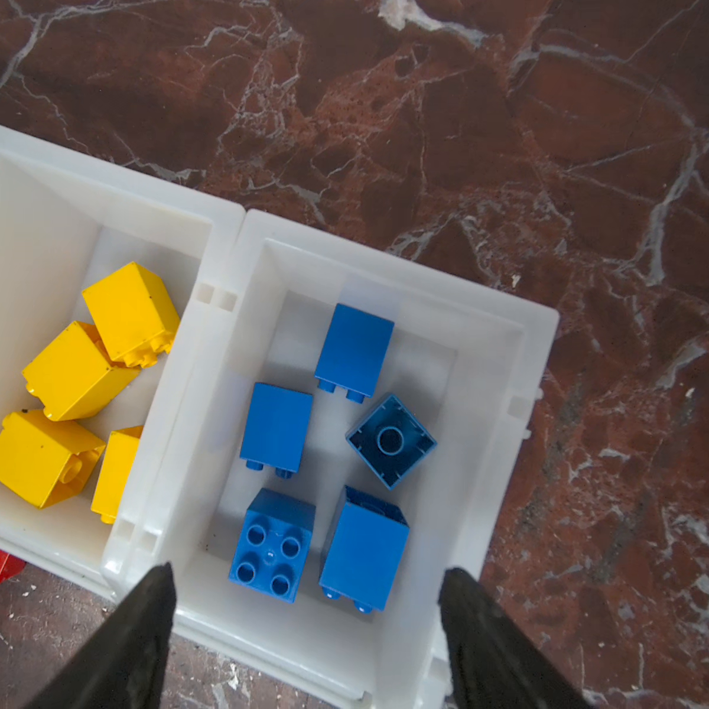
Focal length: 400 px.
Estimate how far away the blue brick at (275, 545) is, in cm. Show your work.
Physical size ≈ 3.0 cm
Edge pixels: (241, 535), (307, 554)
Size in the image = √((307 − 241)² + (554 − 535)²) = 69 px
Depth = focal length × physical size / size in the image = 400 × 3.0 / 69 = 17.4 cm
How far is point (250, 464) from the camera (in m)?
0.209
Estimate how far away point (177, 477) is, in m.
0.149
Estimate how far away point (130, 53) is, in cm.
25.2
